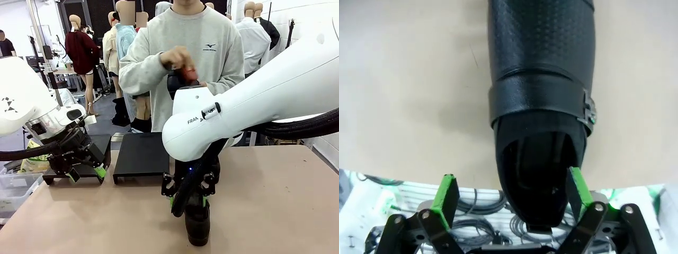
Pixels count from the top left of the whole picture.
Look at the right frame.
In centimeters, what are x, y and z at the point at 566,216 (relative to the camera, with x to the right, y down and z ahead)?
(17.5, 25.3, 51.9)

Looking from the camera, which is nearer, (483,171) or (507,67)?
(507,67)

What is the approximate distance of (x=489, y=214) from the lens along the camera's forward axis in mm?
521

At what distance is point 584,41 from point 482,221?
573 millimetres

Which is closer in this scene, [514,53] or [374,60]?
[514,53]

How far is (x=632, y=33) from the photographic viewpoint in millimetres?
146

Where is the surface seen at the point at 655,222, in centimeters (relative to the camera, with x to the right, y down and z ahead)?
(38.3, 23.5, 35.0)

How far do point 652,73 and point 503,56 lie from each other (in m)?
0.172

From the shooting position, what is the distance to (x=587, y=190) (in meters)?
0.103

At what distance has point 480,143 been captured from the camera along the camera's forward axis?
0.226 metres

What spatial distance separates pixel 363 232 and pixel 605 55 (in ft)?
2.161

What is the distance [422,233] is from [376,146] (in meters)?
0.222

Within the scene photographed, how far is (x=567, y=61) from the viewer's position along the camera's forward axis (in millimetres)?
115

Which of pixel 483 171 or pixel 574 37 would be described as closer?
pixel 574 37

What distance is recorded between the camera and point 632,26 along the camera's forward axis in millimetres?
142

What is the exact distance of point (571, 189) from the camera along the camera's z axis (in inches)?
4.62

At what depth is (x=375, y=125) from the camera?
221 mm
